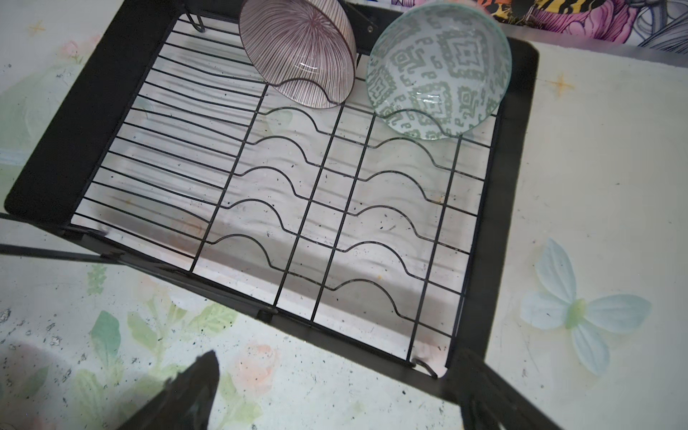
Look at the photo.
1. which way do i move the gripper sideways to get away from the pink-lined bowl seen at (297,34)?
Right
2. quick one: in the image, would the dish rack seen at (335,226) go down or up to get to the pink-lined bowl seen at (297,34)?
Up
